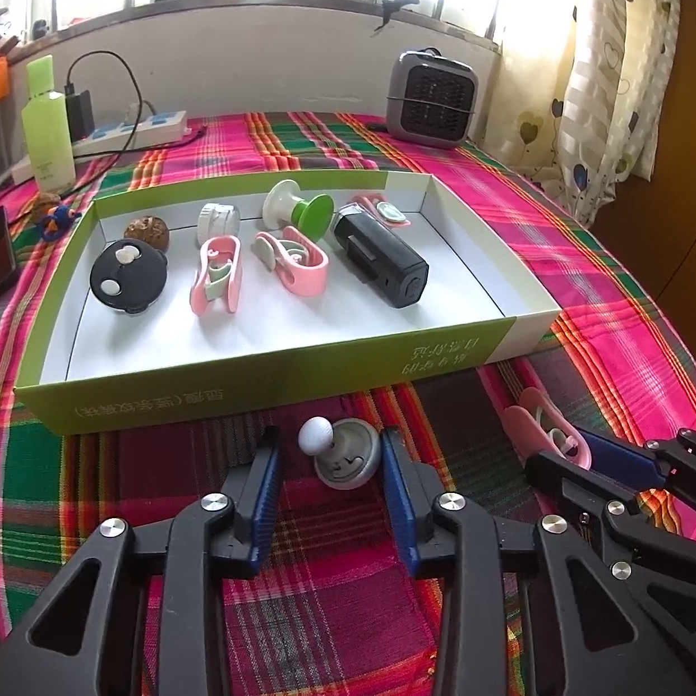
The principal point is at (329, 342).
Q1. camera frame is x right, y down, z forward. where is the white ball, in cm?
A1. -0.5, 2.9, 11.2

